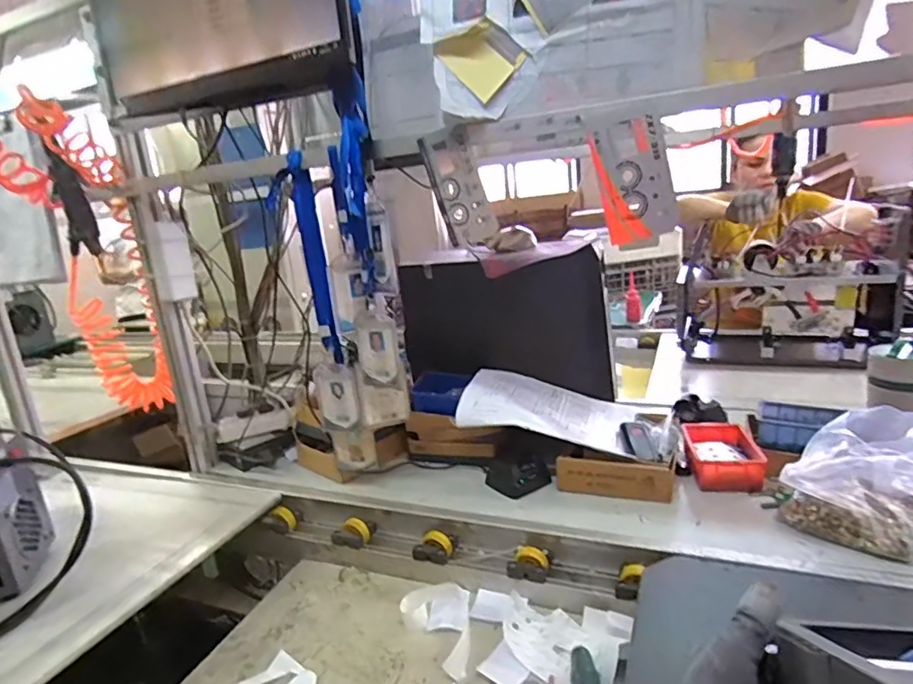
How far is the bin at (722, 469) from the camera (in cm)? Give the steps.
Edge pixels: (687, 457), (767, 458)
Actual size ≈ 13.1 cm
Apparent size = sqrt((767 - 687)^2 + (458 - 457)^2) = 80 px
Focal length ≈ 560 px
Depth = focal length * actual size / apparent size = 560 * 13.1 / 80 = 91.7 cm
